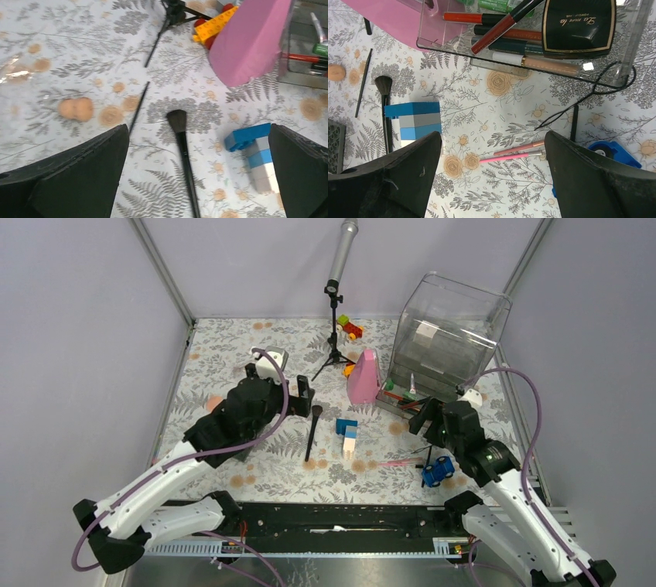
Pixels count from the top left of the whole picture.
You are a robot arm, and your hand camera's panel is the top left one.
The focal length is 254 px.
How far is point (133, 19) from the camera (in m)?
0.509
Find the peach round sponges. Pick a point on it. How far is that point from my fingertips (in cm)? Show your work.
Where the fingertips would meet: pixel (197, 130), depth ≈ 14.9 cm
Peach round sponges: pixel (75, 109), depth ≈ 38.9 cm
Ahead = object depth - fingertip depth = 38.9 - 14.9 = 24.0 cm
Right of the fingertips ≈ -19.2 cm
Down from the fingertips ≈ -0.3 cm
Total distance = sqrt(ahead^2 + right^2 + down^2) = sqrt(24.0^2 + (-19.2)^2 + (-0.3)^2) = 30.7 cm
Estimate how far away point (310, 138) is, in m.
0.459
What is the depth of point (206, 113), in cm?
45.2
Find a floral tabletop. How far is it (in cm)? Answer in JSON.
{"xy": [39, 31], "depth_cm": 47.3}
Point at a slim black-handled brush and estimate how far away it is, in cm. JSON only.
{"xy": [185, 160], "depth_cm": 40.6}
